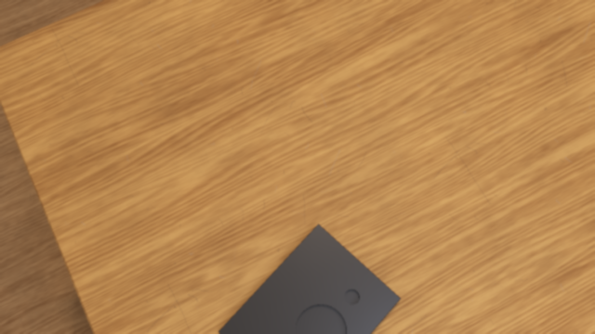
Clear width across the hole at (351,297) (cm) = 1.3
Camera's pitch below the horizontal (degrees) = 74
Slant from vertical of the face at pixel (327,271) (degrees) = 90
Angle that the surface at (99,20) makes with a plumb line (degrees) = 90
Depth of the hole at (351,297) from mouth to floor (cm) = 0.4
